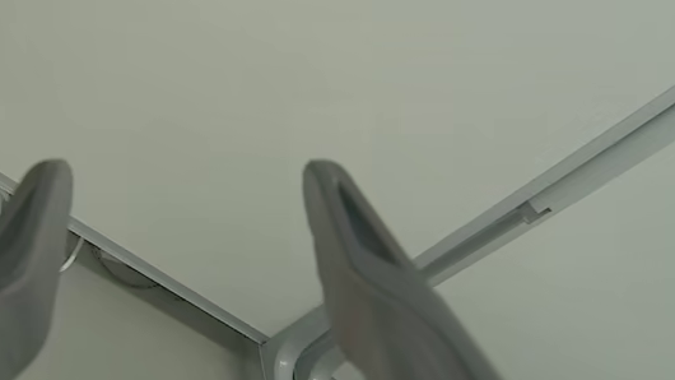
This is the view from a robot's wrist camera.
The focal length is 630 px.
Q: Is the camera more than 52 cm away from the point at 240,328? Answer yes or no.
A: Yes
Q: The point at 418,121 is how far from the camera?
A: The point at 418,121 sits about 77.7 cm away.
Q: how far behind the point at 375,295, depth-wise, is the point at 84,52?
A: By about 55.5 cm.
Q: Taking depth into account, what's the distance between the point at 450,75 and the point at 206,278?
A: Estimated: 42.7 cm.
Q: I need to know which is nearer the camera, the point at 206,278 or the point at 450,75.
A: Closer: the point at 450,75
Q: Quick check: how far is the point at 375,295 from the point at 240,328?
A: Roughly 92.0 cm.
